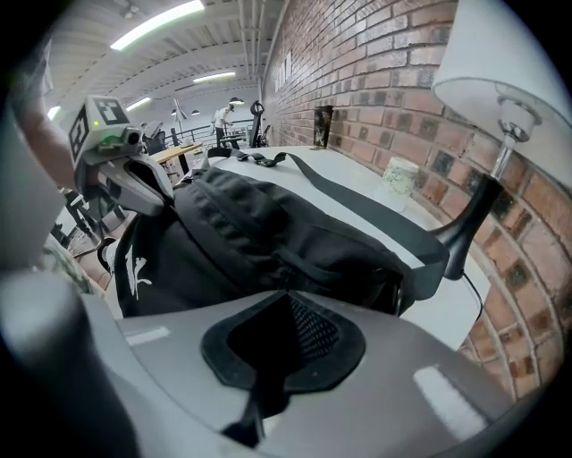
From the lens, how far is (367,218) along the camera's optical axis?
191mm

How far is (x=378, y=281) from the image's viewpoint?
3.67 inches

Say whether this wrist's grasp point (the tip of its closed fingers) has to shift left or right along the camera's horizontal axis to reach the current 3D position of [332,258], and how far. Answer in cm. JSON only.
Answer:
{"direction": "right", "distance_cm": 4.1}

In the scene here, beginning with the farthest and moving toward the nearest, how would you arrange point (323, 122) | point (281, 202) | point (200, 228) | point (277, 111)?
point (277, 111)
point (323, 122)
point (281, 202)
point (200, 228)

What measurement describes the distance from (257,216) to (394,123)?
16.72 inches

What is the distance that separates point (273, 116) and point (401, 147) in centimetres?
261.6

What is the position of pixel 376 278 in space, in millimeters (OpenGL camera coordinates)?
(72, -42, -93)

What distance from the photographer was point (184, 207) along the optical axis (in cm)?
13.0

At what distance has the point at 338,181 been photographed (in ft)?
0.990

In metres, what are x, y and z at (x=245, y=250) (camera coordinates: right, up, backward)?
(-0.037, -0.020, -0.114)

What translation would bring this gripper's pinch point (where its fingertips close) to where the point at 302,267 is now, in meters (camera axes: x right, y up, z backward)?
(0.020, 0.017, -0.008)

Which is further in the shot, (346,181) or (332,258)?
(346,181)

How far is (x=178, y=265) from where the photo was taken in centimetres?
9.3

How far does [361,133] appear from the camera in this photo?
38.0cm

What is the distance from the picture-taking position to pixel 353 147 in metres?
0.440

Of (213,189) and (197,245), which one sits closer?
(197,245)

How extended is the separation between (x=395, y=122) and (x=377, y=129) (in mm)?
70

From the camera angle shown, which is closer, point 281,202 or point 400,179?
point 281,202

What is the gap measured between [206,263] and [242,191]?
9.0cm

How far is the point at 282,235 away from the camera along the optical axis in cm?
12.9

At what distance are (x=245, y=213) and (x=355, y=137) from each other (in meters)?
0.515

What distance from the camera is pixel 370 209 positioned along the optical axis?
0.192 meters

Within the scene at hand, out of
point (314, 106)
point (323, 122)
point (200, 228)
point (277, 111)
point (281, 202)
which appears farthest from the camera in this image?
point (277, 111)

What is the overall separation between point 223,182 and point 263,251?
115mm

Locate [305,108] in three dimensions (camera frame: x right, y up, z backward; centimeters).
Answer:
(12.7, 84.0, -78.0)

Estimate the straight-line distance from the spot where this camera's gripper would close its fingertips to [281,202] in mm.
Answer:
89
